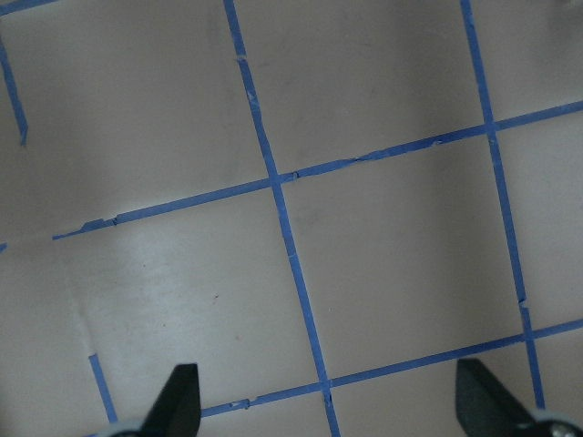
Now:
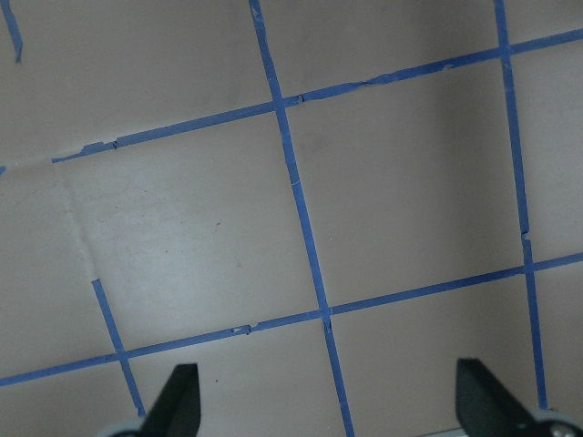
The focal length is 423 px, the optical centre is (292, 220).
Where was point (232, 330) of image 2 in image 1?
[231, 405]
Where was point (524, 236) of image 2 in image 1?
[521, 304]
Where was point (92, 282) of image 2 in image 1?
[89, 358]
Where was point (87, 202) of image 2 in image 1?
[87, 278]
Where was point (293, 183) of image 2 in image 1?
[290, 256]
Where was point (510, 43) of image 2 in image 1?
[495, 120]
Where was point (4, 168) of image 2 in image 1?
[5, 246]
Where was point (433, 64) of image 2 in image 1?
[422, 140]
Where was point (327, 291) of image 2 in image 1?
[326, 363]
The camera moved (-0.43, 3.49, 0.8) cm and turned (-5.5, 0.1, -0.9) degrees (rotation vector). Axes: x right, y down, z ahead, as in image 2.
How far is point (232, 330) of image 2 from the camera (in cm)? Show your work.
Match in image 1: (231, 405)
Lens distortion: small
With the camera's turn undone = (231, 405) rotated by (5.5, -0.1, 0.9) degrees = (230, 358)
Disparity in y = 358 - 330 = 28 px
Pixels from centre = 358 - 220 = 138 px
Depth = (focal length * move down - pixels from centre * move ahead) / disparity = (423 * 3.49 - 138 * 0.8) / 28 = (1476.27 - 110.4) / 28 = 1365.87 / 28 = 48.8 cm
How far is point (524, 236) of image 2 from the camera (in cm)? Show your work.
Match in image 1: (521, 304)
Lens distortion: small
With the camera's turn undone = (521, 304) rotated by (5.5, -0.1, 0.9) degrees = (516, 266)
Disparity in y = 266 - 236 = 30 px
Pixels from centre = 266 - 220 = 46 px
Depth = (focal length * move down - pixels from centre * move ahead) / disparity = (423 * 3.49 - 46 * 0.8) / 30 = (1476.27 - 36.8) / 30 = 1439.47 / 30 = 48.0 cm
